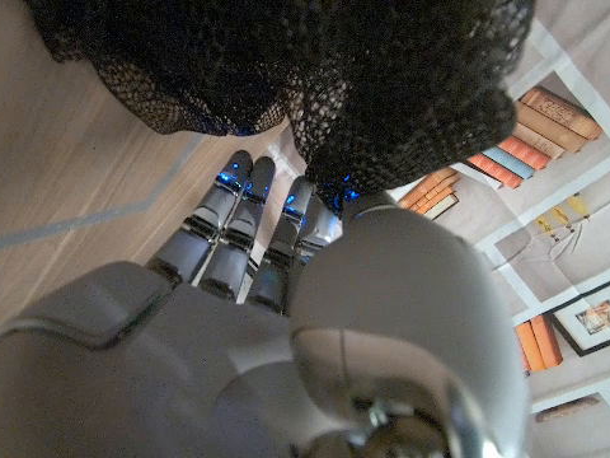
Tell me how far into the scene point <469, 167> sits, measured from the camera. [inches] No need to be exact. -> 19 inches.
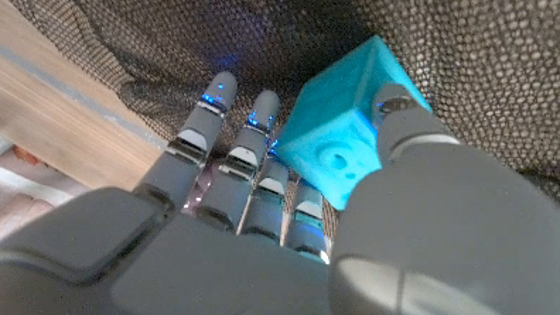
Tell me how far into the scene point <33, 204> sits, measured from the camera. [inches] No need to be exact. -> 20 inches.
